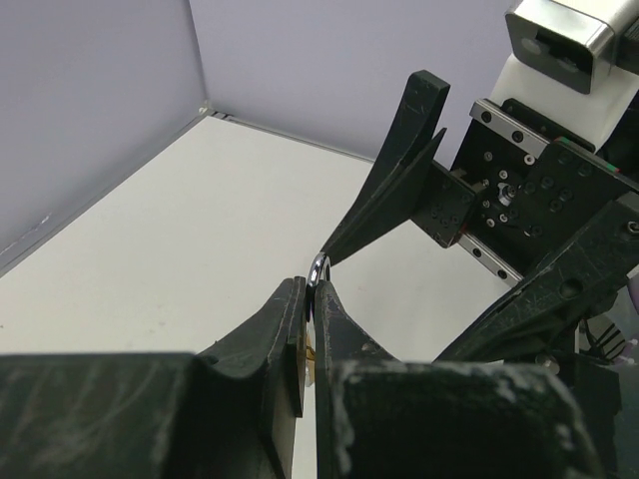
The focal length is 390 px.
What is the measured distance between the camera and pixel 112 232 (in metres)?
0.634

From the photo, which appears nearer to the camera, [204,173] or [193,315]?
[193,315]

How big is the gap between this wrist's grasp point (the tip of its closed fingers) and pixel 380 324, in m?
0.415

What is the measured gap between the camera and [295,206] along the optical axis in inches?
27.43

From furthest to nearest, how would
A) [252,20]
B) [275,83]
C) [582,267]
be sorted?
[275,83] → [252,20] → [582,267]

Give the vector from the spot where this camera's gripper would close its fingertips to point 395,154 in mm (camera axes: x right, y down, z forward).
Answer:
(44, -65, 66)

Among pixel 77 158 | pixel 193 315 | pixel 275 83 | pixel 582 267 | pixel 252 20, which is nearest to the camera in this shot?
pixel 582 267

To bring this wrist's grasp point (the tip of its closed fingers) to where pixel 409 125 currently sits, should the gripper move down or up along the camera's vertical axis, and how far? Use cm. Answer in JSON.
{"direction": "up", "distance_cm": 8.0}

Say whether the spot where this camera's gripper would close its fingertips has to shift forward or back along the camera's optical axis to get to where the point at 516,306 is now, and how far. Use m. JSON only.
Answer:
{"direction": "forward", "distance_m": 0.026}

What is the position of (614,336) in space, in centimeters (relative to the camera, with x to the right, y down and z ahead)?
(40.9, 13.2, 54.4)

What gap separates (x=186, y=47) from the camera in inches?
31.91

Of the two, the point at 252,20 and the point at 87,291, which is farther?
the point at 252,20

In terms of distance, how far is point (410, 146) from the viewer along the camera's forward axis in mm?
211

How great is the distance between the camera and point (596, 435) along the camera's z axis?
1.486ft

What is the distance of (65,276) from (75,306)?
0.204ft

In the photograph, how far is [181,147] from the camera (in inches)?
31.44

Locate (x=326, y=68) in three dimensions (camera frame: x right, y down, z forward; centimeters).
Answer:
(0.6, -34.0, 75.6)

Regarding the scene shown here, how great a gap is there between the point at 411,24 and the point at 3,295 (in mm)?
746

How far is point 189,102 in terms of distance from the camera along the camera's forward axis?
2.875ft

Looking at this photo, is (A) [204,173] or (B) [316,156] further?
(B) [316,156]

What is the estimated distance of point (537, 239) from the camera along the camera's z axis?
0.207 meters

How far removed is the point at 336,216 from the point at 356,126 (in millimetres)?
242

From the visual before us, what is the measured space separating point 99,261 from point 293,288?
570 millimetres

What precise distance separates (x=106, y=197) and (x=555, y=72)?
71.3 cm

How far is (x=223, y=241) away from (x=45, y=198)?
300 millimetres

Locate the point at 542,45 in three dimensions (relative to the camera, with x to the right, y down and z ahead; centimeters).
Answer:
(8.9, -8.1, 15.8)

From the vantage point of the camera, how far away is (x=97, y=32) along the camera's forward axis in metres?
0.618
